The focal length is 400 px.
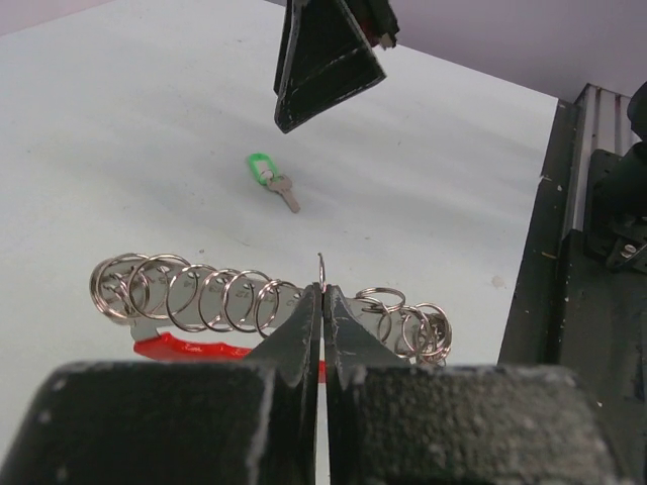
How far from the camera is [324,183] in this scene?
404 mm

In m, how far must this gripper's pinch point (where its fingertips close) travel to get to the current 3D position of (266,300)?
0.023

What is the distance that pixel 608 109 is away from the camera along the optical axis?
23.08 inches

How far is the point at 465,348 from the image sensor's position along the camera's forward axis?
0.982ft

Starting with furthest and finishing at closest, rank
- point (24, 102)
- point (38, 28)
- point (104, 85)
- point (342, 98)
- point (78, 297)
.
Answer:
point (38, 28), point (104, 85), point (24, 102), point (78, 297), point (342, 98)

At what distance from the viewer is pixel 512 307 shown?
0.337 meters

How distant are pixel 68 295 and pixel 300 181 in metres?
0.224

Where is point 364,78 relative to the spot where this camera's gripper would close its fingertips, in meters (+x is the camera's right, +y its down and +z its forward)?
(0.026, -0.125, 0.104)

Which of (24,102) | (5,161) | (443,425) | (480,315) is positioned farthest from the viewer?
(24,102)

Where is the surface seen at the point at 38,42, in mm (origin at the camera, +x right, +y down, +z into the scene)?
(-383, -270, 521)

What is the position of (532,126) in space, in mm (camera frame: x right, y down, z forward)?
(280, -162, 535)

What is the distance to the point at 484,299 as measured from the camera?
1.092ft

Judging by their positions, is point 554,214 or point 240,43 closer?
point 554,214

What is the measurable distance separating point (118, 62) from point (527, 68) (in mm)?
635

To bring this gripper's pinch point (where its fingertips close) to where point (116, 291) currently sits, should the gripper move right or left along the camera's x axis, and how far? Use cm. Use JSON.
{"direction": "left", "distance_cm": 7.8}

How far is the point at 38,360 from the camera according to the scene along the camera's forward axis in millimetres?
254

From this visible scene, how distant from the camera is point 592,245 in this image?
1.233 feet

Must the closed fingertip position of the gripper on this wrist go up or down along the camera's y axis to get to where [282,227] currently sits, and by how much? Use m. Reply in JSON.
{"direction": "up", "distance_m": 0.034}

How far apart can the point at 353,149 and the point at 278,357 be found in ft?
1.292

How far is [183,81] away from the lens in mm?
502

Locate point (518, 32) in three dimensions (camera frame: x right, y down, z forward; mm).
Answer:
(312, -348, 638)

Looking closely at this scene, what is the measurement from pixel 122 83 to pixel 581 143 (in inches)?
23.38

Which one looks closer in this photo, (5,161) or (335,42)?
(335,42)

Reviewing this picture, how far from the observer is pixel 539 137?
520mm

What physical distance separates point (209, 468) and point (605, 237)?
0.454 metres

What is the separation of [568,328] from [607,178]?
0.666 ft
